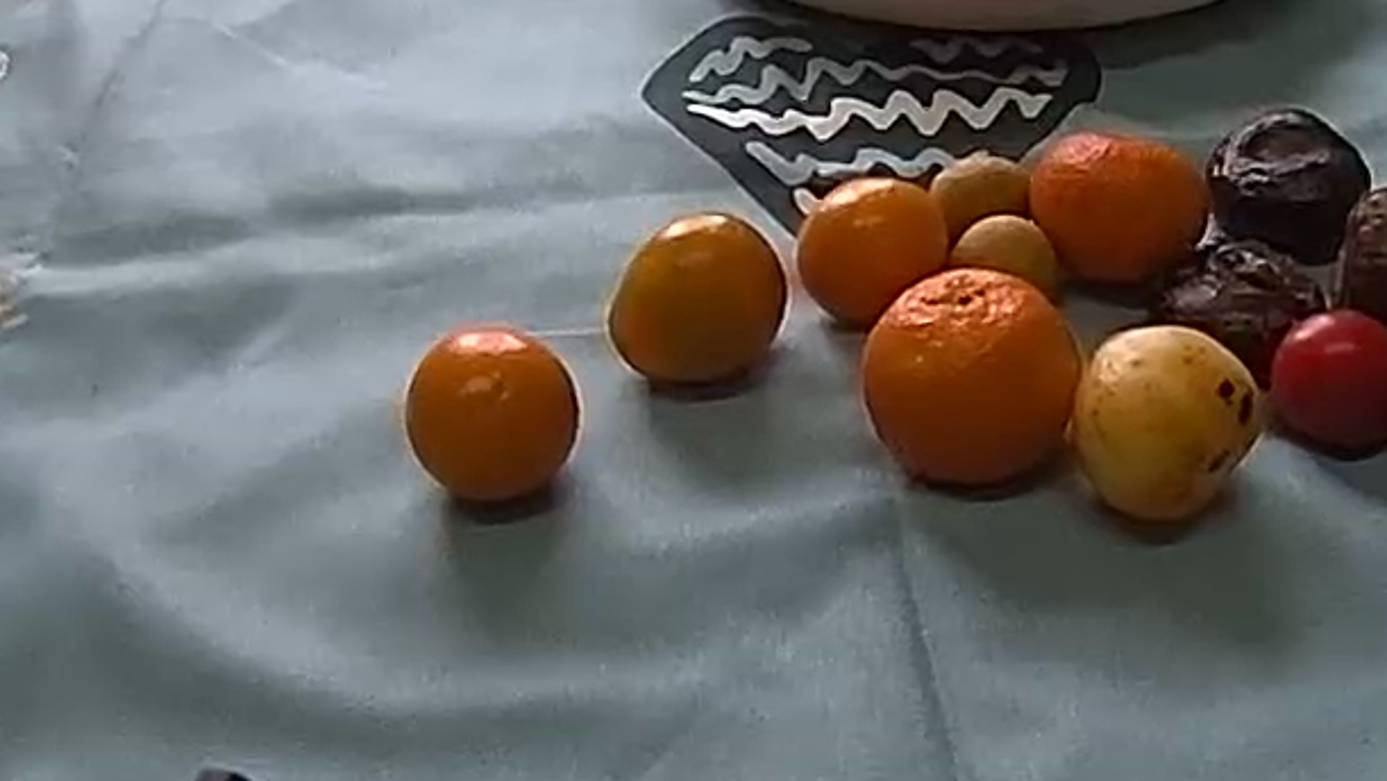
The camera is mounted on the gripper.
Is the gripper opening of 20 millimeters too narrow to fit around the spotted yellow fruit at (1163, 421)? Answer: yes
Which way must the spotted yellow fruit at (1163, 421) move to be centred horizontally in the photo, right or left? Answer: left
